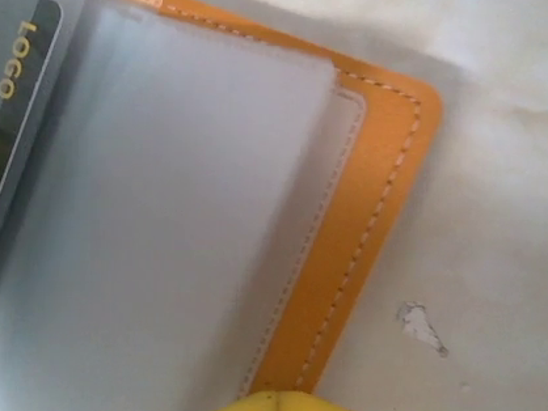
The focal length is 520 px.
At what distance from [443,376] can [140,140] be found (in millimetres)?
76

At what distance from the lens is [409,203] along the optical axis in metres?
0.10

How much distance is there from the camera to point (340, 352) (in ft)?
0.34

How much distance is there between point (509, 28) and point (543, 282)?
48 millimetres

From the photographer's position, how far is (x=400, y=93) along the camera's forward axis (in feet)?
0.33

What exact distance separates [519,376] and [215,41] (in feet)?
0.29

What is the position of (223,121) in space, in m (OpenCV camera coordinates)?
(-0.010, -0.016, 0.101)

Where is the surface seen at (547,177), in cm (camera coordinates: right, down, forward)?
(5.1, -0.5, 9.5)

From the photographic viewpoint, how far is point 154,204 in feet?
0.34

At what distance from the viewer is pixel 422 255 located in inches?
3.91

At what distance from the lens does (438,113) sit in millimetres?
98

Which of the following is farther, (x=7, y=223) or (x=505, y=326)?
(x=7, y=223)

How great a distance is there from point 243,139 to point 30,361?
0.07m

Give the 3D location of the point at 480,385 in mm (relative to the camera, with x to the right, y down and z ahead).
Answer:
(39, 34, 96)

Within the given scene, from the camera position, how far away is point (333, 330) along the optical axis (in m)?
0.10

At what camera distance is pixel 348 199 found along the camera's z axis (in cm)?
10.0

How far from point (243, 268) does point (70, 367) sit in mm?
45

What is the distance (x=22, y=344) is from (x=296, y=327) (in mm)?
62

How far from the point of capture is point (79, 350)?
0.11m
